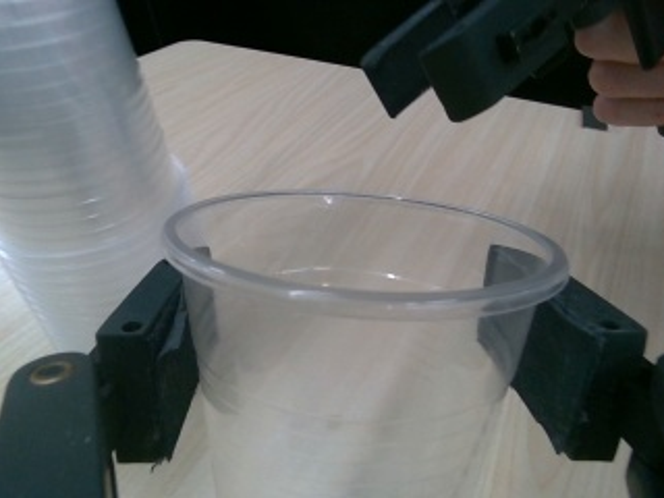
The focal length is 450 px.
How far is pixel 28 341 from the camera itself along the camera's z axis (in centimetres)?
21.7

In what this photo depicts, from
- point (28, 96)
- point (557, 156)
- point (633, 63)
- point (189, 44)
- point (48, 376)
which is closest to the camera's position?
point (48, 376)

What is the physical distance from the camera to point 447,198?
0.32 meters

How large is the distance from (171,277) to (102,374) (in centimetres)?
2.2

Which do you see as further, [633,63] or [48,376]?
[633,63]

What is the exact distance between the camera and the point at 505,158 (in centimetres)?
36.9

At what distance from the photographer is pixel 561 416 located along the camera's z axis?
7.8 centimetres

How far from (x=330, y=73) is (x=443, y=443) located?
496 millimetres

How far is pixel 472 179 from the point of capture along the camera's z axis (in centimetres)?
34.4

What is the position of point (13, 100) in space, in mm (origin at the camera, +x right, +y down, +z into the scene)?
(-82, -38, 110)

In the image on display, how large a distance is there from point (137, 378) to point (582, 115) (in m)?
0.47

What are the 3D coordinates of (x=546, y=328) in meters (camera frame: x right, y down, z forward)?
(0.038, 0.014, 0.081)

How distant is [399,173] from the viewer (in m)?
0.35

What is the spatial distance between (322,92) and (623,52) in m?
0.33

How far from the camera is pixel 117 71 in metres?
0.13

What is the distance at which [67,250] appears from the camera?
136mm

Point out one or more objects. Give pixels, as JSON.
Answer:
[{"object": "single clear plastic cup", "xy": [364, 343]}]

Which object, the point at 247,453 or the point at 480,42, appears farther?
the point at 480,42
